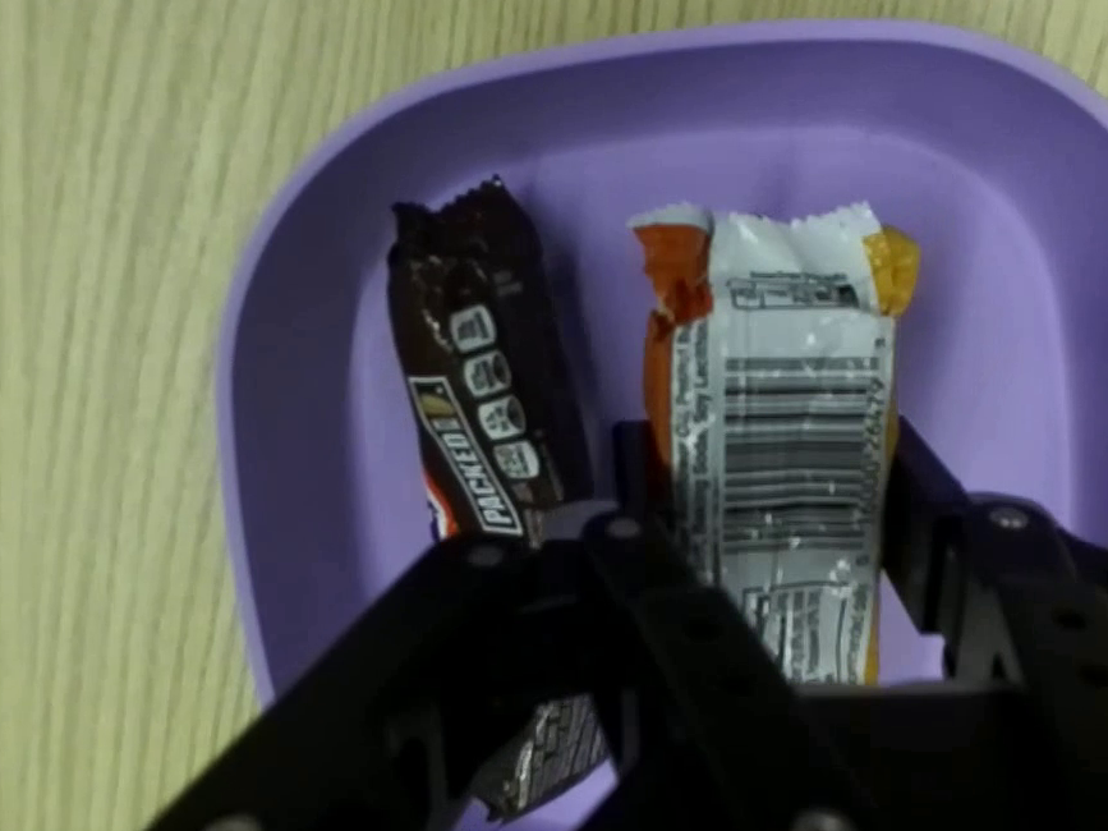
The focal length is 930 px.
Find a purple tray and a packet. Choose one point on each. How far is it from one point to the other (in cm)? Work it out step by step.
Purple tray: pixel (791, 118), depth ≈ 18.6 cm
Packet: pixel (768, 386), depth ≈ 14.4 cm
Gap across the image ≈ 5.5 cm
Depth gap = 18.6 − 14.4 = 4.2 cm
Distance = √(gap across the image² + depth gap²) = √(5.5² + 4.2²) = 6.9 cm
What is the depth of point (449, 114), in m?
0.17
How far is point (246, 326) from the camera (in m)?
0.17
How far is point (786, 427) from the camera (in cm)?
14.5
